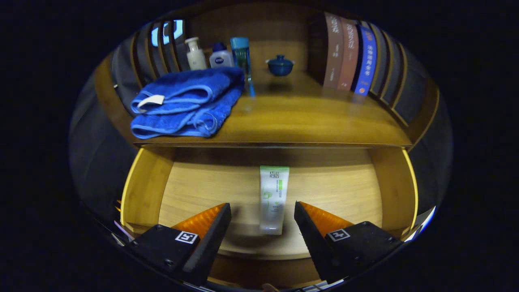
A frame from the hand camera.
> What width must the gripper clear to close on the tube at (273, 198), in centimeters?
about 4.5 cm
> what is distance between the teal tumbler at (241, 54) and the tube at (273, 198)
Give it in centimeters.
about 34.9 cm
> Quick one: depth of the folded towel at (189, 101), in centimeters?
about 14.3 cm
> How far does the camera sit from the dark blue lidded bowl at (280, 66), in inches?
about 9.9 in
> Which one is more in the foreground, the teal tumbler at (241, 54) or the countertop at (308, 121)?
the countertop
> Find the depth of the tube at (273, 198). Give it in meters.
about 0.219 m
